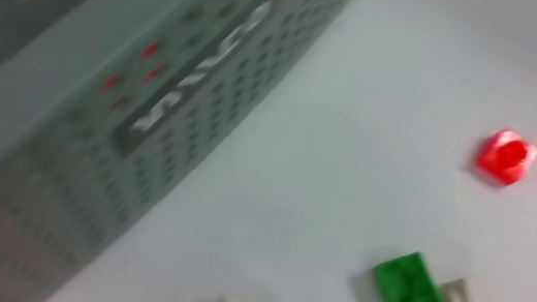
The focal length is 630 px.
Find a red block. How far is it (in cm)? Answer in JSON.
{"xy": [504, 155], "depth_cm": 24.7}
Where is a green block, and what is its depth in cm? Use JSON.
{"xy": [413, 297], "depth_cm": 22.8}
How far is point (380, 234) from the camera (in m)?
0.244
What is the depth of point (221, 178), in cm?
24.8
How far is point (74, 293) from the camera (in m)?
0.232
